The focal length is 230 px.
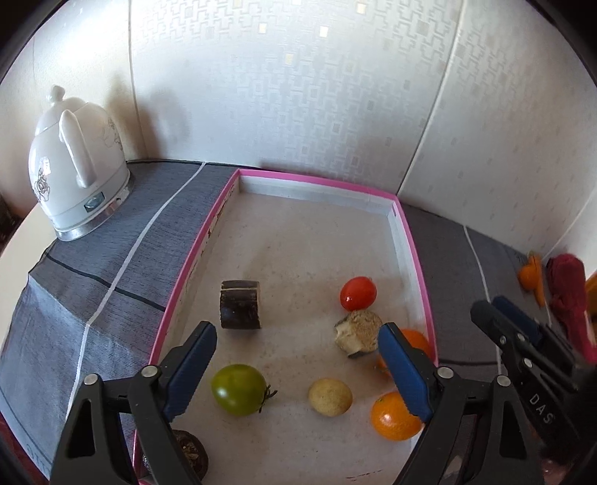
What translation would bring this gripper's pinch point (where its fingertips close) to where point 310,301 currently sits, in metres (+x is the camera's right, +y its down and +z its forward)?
(0.011, -0.001, 0.052)

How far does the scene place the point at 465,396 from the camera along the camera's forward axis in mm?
51

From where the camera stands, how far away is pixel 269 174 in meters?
0.242

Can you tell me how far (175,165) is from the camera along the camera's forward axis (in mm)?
287

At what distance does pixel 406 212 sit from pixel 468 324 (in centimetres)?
16.3

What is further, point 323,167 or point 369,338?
point 323,167

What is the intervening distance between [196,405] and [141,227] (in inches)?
7.47

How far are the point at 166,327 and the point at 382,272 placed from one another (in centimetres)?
19.0

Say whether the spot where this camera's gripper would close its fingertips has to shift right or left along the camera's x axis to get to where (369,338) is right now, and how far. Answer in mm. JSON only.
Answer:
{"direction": "right", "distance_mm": 50}

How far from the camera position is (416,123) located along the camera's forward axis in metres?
0.198

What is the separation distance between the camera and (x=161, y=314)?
16.0 centimetres

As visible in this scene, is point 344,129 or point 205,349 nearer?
point 205,349

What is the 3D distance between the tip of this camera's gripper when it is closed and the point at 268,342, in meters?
0.043

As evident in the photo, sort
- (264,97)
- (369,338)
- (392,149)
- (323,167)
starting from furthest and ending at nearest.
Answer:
1. (323,167)
2. (392,149)
3. (264,97)
4. (369,338)

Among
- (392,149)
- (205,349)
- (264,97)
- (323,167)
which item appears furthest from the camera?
(323,167)

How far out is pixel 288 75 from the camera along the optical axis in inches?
7.34

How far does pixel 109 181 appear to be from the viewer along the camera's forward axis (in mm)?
203

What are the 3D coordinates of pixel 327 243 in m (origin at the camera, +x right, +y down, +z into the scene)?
(0.031, -0.015, 0.222)

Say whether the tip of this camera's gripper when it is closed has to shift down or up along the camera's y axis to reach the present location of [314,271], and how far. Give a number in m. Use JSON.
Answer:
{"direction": "up", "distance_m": 0.024}

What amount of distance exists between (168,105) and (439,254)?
0.399 metres

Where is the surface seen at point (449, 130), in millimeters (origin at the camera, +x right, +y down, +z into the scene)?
(177, -150, 189)

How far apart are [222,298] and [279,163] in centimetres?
20.8

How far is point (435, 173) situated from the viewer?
0.782 feet

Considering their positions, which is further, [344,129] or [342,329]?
[344,129]

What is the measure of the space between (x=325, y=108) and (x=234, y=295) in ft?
0.706

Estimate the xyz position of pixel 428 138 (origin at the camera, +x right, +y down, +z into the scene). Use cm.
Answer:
(15.5, -14.2, 20.7)

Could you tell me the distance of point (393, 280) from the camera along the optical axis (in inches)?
8.06
